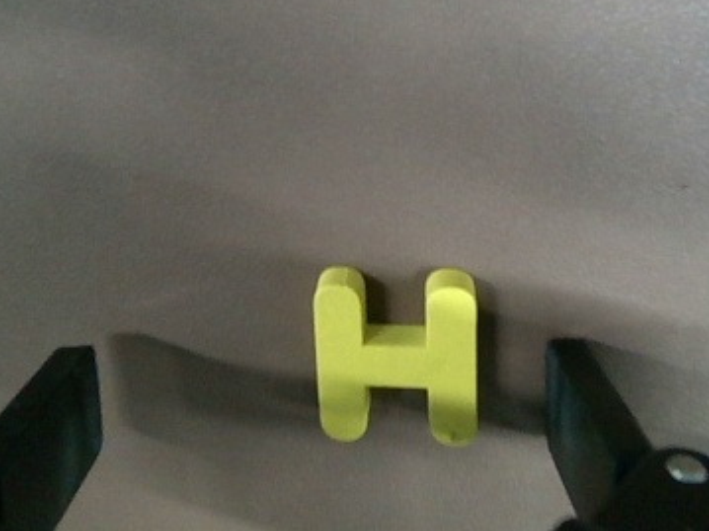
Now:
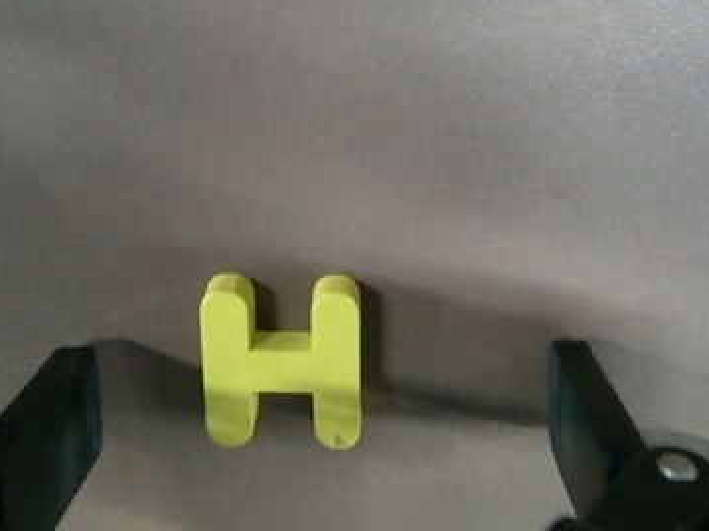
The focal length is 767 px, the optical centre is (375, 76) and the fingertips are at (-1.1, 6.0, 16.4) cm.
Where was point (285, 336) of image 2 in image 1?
[399, 330]
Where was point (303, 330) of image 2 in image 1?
[417, 324]
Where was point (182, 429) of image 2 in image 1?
[293, 422]
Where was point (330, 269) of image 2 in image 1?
[444, 262]
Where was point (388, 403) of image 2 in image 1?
[503, 400]
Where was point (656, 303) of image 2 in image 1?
out of view
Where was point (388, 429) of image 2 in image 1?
[503, 425]
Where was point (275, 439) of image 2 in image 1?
[388, 434]
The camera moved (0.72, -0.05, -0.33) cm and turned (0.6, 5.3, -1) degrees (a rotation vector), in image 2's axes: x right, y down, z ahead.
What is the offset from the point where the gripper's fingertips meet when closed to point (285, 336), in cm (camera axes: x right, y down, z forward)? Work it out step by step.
Same point in image 1: (399, 330)
Lens distortion: small
Corrected for the turn = (399, 330) rotated by (-0.6, -5.3, 1) degrees = (323, 339)
Shift in x = 323 - 285 = 38 px
Pixels from centre = 323 - 375 = -52 px
Depth = (focal length * move right - pixels from centre * move ahead) / shift = (767 * 0.72 - (-52) * (-0.33)) / 38 = (552.24 - 17.16) / 38 = 535.08 / 38 = 14.1 cm
Right of the camera = (x - centre x) * depth / focal length = (285 - 375) * 14.1 / 767 = -1.7 cm
Down from the camera = (y - centre y) * depth / focal length = (336 - 76) * 14.1 / 767 = 4.8 cm
Offset = (right, down, depth) - fingertips = (-1.7, 4.8, 14.1) - (-1.1, 6.0, 16.4) = (-0.6, -1.2, -2.3) cm
If I closed now, would that point be between the fingertips? maybe
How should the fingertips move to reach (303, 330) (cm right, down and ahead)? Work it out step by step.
Same point in image 1: (417, 324)
Lens distortion: small
Corrected for the turn = (417, 324) rotated by (-0.6, -5.3, 1) degrees = (342, 333)
Shift in x = 342 - 303 = 39 px
Pixels from centre = 342 - 375 = -33 px
Depth = (focal length * move right - pixels from centre * move ahead) / shift = (767 * 0.72 - (-33) * (-0.33)) / 39 = (552.24 - 10.89) / 39 = 541.35 / 39 = 13.9 cm
Right of the camera = (x - centre x) * depth / focal length = (303 - 375) * 13.9 / 767 = -1.3 cm
Down from the camera = (y - centre y) * depth / focal length = (330 - 76) * 13.9 / 767 = 4.6 cm
Offset = (right, down, depth) - fingertips = (-1.3, 4.6, 13.9) - (-1.1, 6.0, 16.4) = (-0.2, -1.4, -2.5) cm
If I closed now, would that point be between the fingertips? maybe
